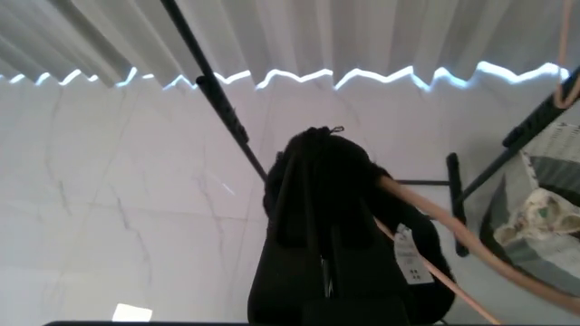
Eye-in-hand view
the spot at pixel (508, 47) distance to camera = 116 centimetres
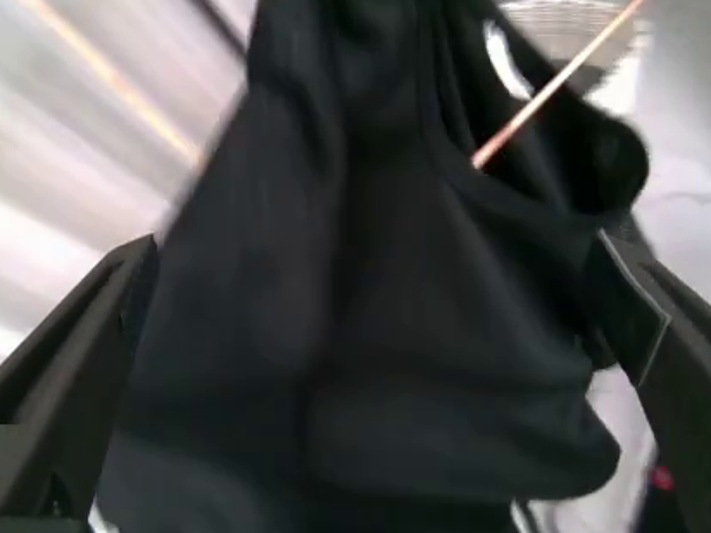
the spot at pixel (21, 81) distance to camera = 102 centimetres
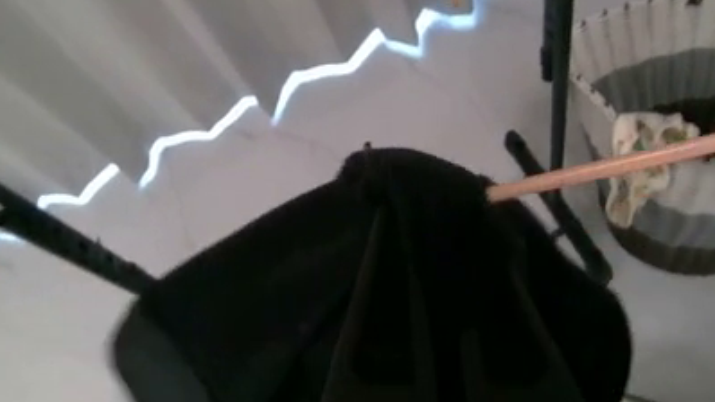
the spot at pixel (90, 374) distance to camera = 136 centimetres
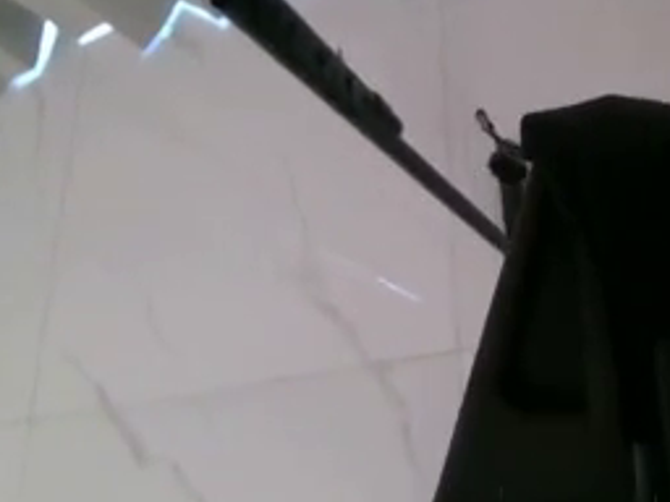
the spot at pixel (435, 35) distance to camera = 143 centimetres
